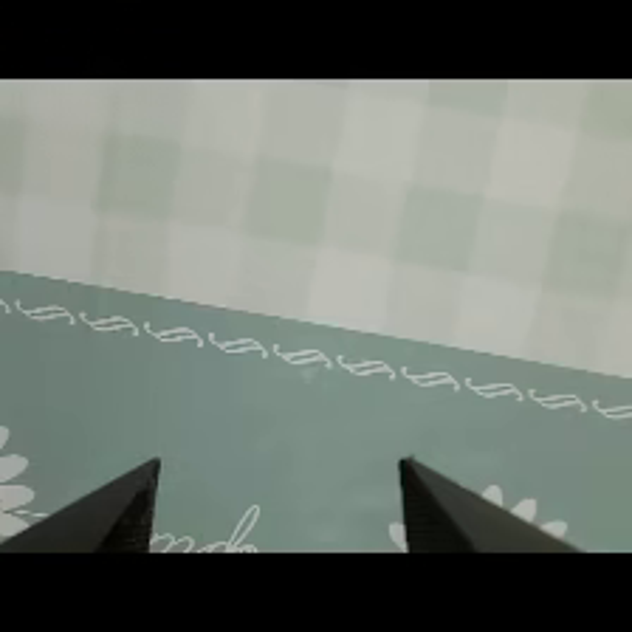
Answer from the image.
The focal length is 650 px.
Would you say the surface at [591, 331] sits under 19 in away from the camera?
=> Yes
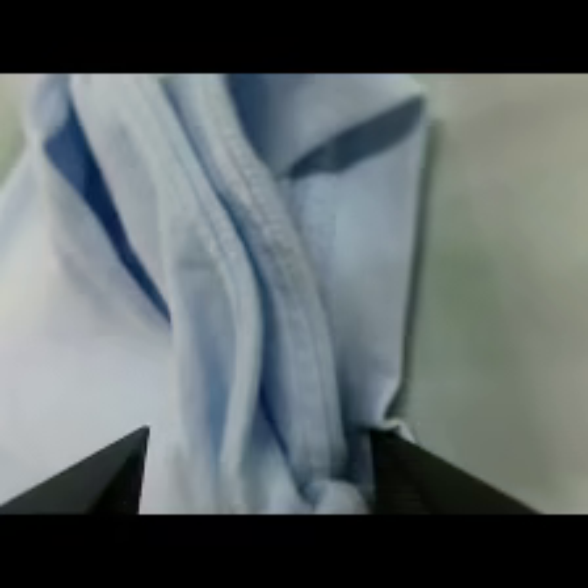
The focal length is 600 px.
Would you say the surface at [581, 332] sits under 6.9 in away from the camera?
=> Yes
